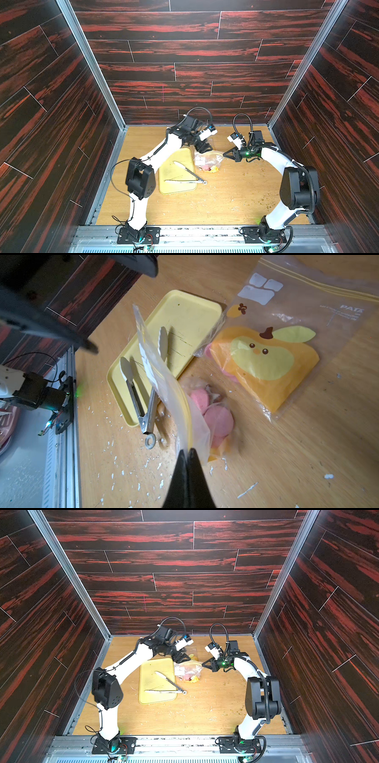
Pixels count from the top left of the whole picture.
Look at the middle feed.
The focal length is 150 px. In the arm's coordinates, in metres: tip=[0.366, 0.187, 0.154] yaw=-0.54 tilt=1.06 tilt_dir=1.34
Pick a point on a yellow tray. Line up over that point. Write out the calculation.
Yellow tray: pixel (190, 315)
Going straight down, the gripper lands at: (236, 461)
Error right in the picture ≈ -0.064 m
Error up in the picture ≈ 0.287 m
Picture right, in the arm's axes = (cos(yaw), sin(yaw)) = (cos(-0.54), sin(-0.54)) = (0.858, -0.514)
Picture up, in the arm's axes = (-sin(yaw), cos(yaw)) = (0.514, 0.858)
Move = error right * picture right + error up * picture up = -0.064 * (0.858, -0.514) + 0.287 * (0.514, 0.858) = (0.093, 0.279) m
Goal = tip + move = (0.366, 0.187) + (0.093, 0.279) = (0.459, 0.466) m
Distance to move = sqrt(0.093^2 + 0.279^2) = 0.294 m
Lined up before the move (within 0.02 m)? 0.294 >= 0.02, so no
